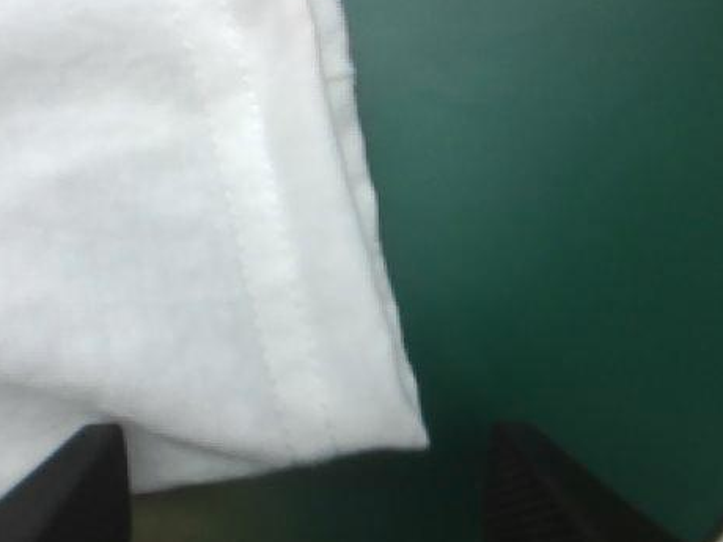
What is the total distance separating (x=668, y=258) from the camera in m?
0.13

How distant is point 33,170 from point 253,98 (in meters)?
0.03

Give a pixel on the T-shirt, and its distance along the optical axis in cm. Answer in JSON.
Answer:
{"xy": [46, 203], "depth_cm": 10.8}

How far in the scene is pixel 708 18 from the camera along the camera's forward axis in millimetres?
121

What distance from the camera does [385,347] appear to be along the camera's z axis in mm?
120

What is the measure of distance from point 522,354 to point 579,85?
0.04 meters

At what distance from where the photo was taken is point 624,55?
0.12 meters

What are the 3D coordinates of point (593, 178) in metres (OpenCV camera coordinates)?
(0.036, -0.014, 0.123)

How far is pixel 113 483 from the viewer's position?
108 mm

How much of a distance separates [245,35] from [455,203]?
0.04 m

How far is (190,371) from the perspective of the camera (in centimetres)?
11.5

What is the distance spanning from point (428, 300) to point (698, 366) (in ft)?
0.15

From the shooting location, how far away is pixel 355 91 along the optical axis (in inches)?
4.57

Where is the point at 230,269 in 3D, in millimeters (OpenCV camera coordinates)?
(-20, 0, 114)

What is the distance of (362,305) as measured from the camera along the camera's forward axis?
11.8 centimetres
